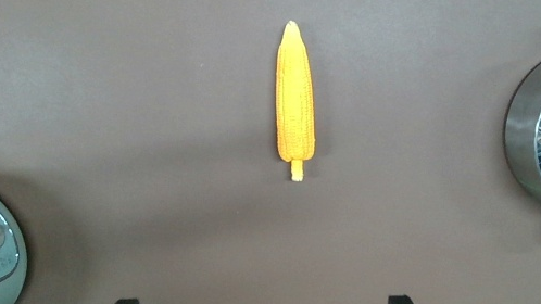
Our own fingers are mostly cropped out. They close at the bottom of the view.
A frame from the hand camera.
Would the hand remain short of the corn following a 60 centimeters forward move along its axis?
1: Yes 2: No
2

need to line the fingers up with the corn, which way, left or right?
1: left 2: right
2

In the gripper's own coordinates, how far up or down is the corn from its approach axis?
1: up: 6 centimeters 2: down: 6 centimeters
1

